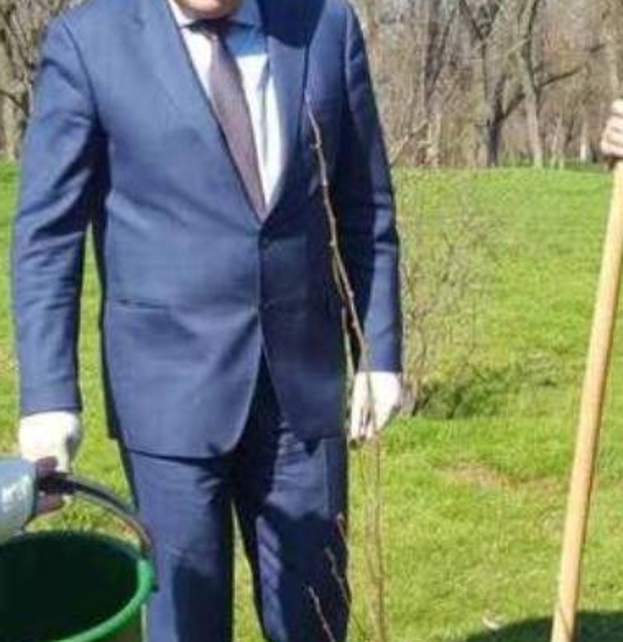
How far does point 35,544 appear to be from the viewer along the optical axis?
124 inches

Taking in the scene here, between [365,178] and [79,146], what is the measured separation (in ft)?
2.21

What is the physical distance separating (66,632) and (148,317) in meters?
0.72

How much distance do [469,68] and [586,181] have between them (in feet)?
51.2

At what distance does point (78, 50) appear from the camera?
137 inches

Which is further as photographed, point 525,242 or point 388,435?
point 525,242

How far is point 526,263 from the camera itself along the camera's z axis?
14093 millimetres

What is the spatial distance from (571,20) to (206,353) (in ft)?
146

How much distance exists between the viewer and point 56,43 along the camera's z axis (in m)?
3.50

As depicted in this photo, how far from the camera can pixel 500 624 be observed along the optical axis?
546cm

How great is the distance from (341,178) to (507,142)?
46.1 meters

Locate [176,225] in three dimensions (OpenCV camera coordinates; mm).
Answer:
(-290, -205, 3486)

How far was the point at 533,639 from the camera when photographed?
17.4 feet

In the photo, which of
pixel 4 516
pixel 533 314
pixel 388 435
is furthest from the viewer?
pixel 533 314

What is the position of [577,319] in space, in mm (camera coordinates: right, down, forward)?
(1875, -15, 11085)

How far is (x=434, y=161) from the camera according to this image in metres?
9.15

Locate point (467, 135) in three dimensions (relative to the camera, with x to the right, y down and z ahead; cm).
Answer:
(382, -452, 3891)

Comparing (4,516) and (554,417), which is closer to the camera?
(4,516)

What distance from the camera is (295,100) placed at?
3.52 meters

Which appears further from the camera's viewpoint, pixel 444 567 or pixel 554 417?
pixel 554 417

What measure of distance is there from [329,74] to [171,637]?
1.33m

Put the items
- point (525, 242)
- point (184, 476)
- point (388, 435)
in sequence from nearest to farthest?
point (184, 476), point (388, 435), point (525, 242)

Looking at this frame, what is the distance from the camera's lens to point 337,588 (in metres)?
3.68
